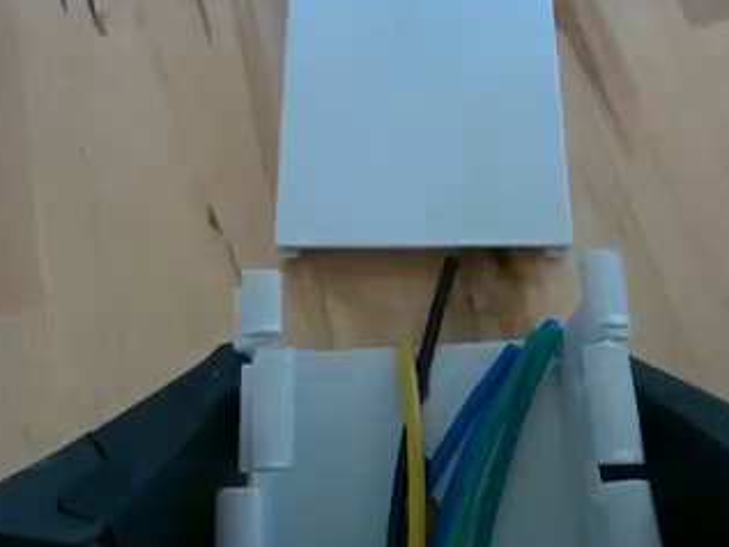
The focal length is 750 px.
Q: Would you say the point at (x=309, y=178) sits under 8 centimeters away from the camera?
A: Nope
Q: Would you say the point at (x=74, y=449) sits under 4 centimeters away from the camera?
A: Nope
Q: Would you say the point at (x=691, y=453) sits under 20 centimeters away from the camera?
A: Yep
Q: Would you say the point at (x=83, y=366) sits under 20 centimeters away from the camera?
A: Yep
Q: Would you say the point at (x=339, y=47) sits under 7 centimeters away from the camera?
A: Nope
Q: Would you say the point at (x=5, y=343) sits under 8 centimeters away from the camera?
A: Nope
